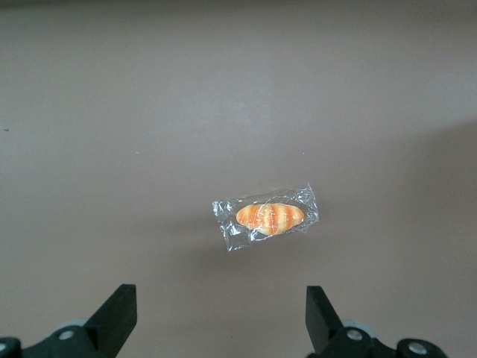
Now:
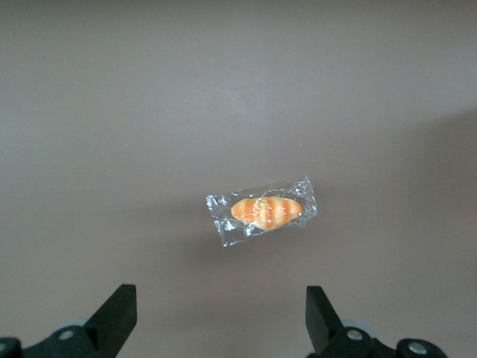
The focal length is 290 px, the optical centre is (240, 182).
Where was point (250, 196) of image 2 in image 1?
[255, 202]
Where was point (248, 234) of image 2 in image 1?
[252, 239]
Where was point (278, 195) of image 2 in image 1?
[281, 201]
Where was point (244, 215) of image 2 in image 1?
[248, 221]
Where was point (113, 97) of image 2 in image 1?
[125, 107]
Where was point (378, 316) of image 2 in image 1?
[379, 322]
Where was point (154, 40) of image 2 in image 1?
[165, 54]
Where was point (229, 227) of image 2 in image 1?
[233, 232]
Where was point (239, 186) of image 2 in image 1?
[244, 192]
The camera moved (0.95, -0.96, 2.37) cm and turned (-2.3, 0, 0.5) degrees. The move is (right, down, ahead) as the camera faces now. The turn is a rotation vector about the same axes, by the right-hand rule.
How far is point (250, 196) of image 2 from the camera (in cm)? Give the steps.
Same point in image 1: (255, 202)
Lens distortion: small
Without the rotation = (255, 202) rotated by (2.3, 0, -0.5) degrees = (255, 190)
Parallax in y = 190 - 196 = -6 px, too small to triangulate
Depth by eye ≈ 56.4 cm
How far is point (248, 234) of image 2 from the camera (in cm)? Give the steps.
Same point in image 1: (252, 239)
Lens distortion: small
Without the rotation = (252, 239) rotated by (2.3, 0, -0.5) degrees = (252, 227)
Parallax in y = 227 - 234 = -7 px, too small to triangulate
Depth by eye ≈ 57.0 cm
